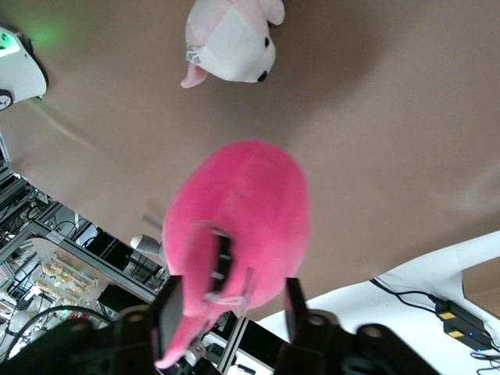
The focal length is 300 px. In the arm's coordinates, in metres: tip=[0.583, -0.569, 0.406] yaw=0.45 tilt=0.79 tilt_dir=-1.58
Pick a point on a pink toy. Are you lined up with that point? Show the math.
Pink toy: pixel (228, 39)
Spot straight below the gripper: (356, 53)
Gap right in the image ≈ -0.116 m
Gap up in the image ≈ 0.052 m
Image right, in the arm's axes = (cos(yaw), sin(yaw)) = (cos(0.45), sin(0.45)) = (0.900, 0.435)
Image up, in the arm's axes = (-sin(yaw), cos(yaw)) = (-0.435, 0.900)
Move = gap right × image right + gap up × image up = -0.116 × (0.900, 0.435) + 0.052 × (-0.435, 0.900) = (-0.127, -0.004) m
Goal = tip + move = (0.583, -0.569) + (-0.127, -0.004) = (0.456, -0.573) m
Length of the move = √((-0.127)² + (-0.004)²) = 0.127 m
Lined up (within 0.02 m)? 0.127 ≥ 0.02, so no
